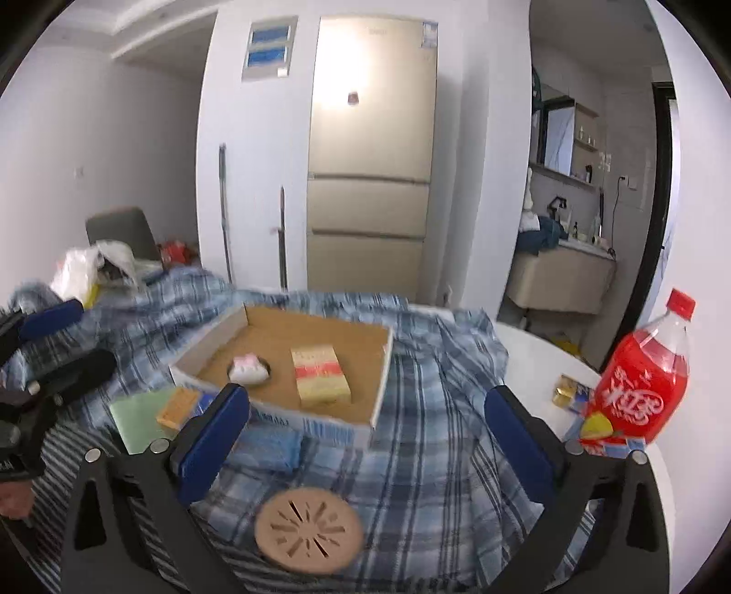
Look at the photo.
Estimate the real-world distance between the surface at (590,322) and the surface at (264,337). Around 220.4 cm.
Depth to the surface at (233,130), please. Maybe 139.2 cm.
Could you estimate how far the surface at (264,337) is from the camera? Around 40.5 cm.
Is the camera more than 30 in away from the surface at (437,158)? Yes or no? Yes
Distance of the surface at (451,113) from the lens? Estimated at 135.6 cm.
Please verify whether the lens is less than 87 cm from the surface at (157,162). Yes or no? No
